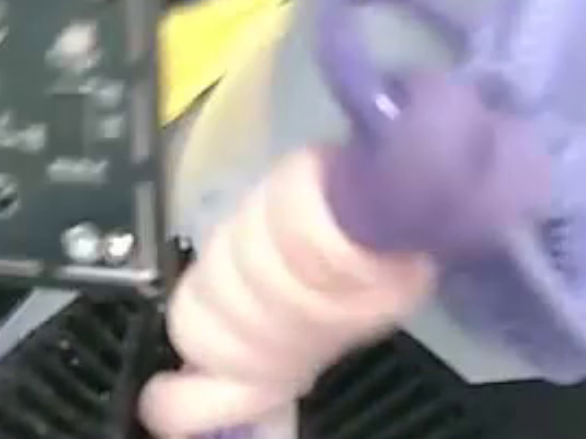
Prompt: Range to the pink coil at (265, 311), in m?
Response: 0.102 metres

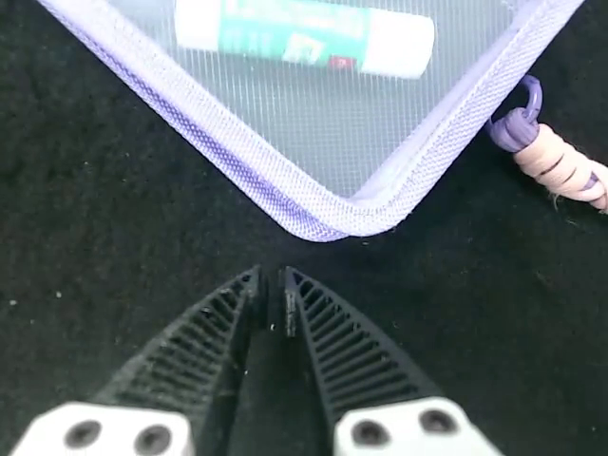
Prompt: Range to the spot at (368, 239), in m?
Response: 0.173 metres

